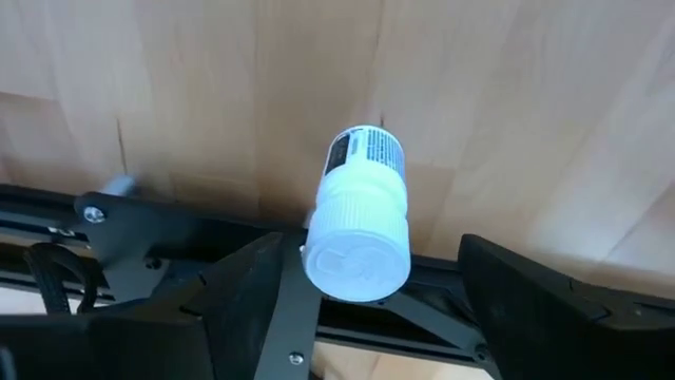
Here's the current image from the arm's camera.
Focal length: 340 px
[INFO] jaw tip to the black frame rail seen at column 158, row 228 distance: 9.6 cm
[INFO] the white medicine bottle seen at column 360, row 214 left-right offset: left by 0.5 cm
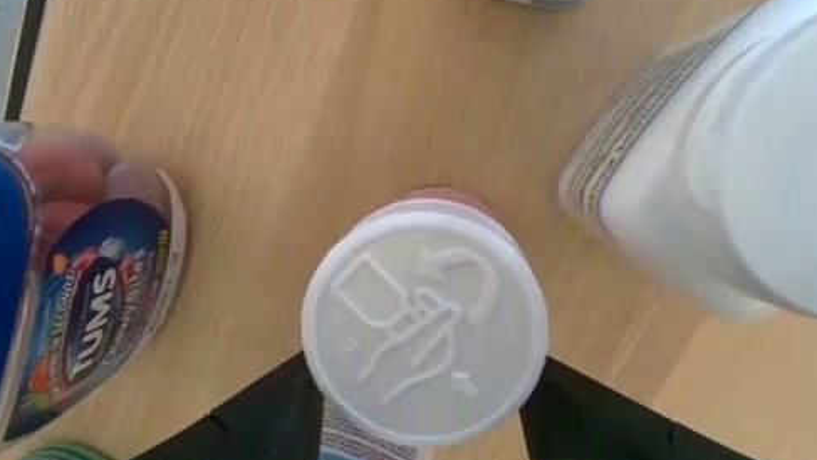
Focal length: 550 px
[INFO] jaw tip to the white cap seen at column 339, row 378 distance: 3.1 cm
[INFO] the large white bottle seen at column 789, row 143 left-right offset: right by 3.9 cm
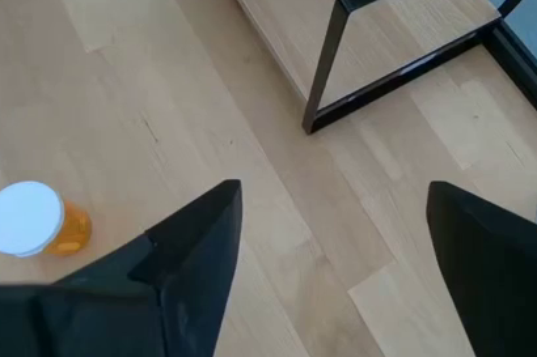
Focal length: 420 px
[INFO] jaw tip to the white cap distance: 23.4 cm
